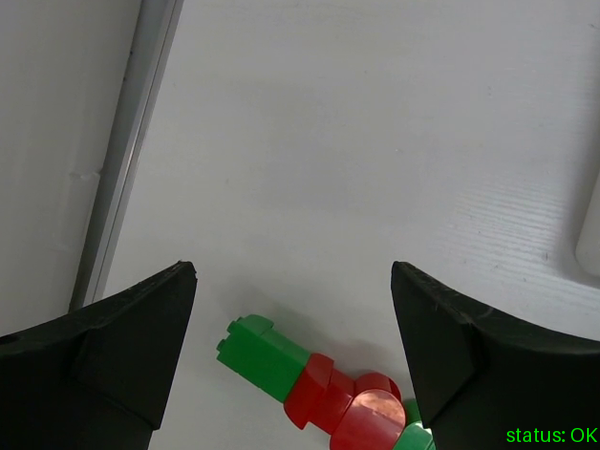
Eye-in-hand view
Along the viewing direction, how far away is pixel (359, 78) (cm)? Roughly 32.2cm.
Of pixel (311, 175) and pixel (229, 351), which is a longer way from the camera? Pixel (311, 175).
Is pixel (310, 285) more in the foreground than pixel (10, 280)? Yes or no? Yes.
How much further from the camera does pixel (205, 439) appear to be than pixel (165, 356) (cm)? Roughly 20.0cm.
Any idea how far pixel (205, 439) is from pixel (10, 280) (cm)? Roughly 25.0cm.
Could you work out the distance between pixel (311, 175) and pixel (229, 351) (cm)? Roughly 15.7cm.
